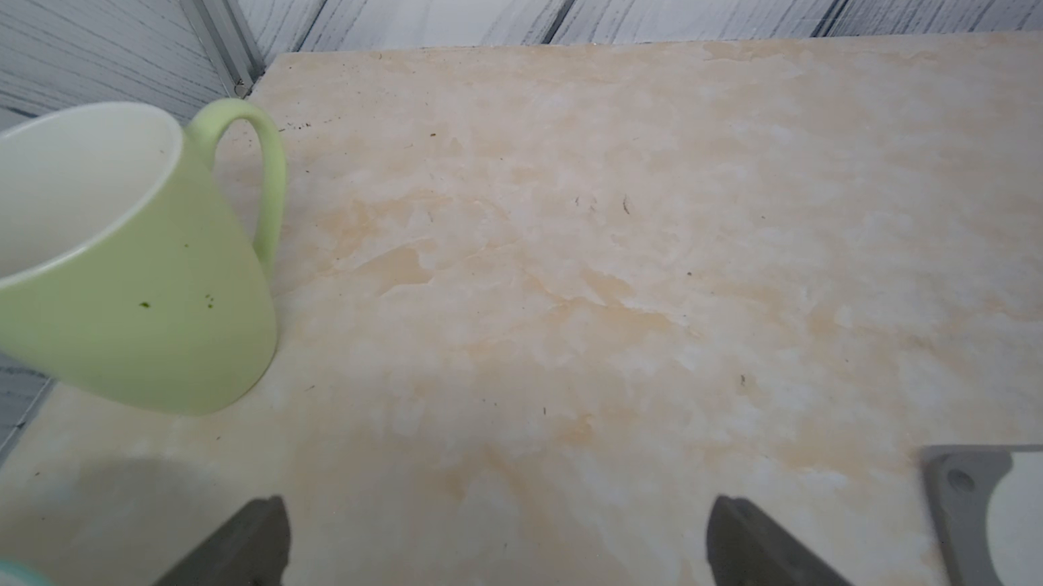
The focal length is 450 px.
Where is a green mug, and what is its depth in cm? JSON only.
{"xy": [102, 282], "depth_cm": 12.0}
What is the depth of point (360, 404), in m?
0.185
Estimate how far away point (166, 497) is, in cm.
16.6
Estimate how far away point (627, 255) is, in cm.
22.6
